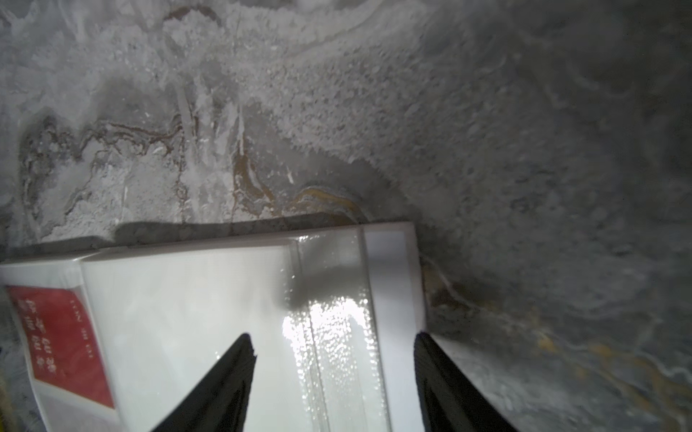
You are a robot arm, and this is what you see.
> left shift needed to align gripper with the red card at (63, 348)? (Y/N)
Y
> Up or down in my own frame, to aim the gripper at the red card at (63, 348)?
down
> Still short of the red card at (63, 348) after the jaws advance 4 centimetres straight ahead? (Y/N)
Y
